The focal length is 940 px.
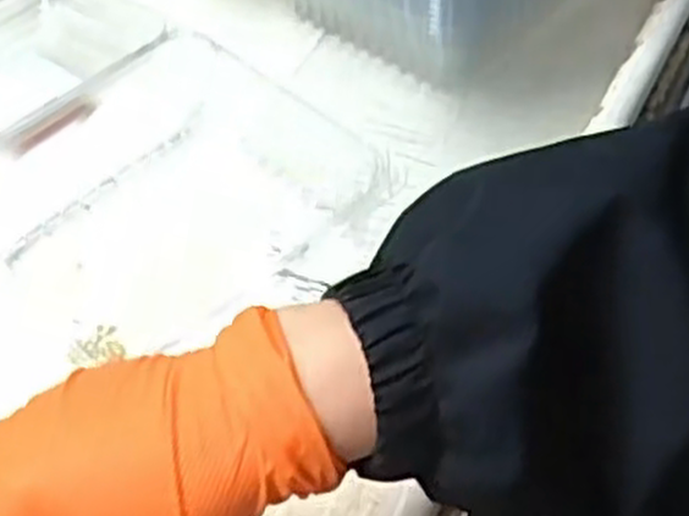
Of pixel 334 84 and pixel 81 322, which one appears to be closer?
pixel 81 322

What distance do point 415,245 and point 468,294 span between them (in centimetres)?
2.9

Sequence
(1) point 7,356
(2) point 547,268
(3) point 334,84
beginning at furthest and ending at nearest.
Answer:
(3) point 334,84 > (1) point 7,356 > (2) point 547,268

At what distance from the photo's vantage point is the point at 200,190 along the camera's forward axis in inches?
19.85

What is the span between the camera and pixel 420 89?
542 millimetres

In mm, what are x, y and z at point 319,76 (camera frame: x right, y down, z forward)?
(-15, -108, 551)

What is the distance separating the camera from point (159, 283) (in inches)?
18.35

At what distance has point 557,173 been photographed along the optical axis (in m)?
0.30

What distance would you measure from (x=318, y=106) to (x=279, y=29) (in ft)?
0.32

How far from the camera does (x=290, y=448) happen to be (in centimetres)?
26.9

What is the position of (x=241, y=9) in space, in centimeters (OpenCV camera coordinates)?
(-6.9, -16.8, 61.9)

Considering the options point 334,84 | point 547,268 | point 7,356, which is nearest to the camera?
point 547,268

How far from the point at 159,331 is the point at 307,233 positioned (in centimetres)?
9.3

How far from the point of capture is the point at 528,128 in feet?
1.72

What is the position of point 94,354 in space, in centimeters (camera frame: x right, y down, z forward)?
(-11.9, 4.6, 44.4)

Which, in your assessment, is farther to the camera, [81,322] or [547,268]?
[81,322]

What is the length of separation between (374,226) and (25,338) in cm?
18.2

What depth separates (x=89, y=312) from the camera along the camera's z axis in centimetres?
45.9

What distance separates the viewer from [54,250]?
1.590ft

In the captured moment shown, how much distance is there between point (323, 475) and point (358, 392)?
0.086 feet

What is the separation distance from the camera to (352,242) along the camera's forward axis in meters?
0.48

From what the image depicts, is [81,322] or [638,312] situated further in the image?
[81,322]
